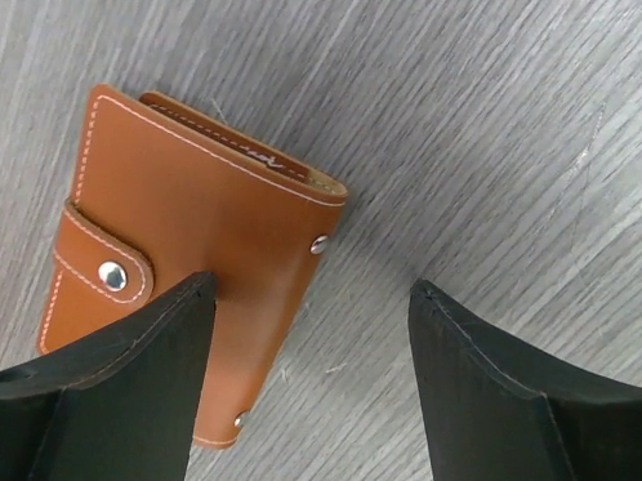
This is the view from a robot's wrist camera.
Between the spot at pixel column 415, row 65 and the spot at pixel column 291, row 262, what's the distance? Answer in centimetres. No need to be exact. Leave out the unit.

6

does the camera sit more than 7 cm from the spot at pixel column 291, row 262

yep

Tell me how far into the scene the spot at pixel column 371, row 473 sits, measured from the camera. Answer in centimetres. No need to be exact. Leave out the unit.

18

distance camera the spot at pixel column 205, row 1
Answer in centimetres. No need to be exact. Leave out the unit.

15

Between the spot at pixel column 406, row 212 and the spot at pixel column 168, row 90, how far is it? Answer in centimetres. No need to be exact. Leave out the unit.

8

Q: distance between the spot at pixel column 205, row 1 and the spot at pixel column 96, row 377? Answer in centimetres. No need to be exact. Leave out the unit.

11

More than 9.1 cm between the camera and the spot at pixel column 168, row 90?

yep

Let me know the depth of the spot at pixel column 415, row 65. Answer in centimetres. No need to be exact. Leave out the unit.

13

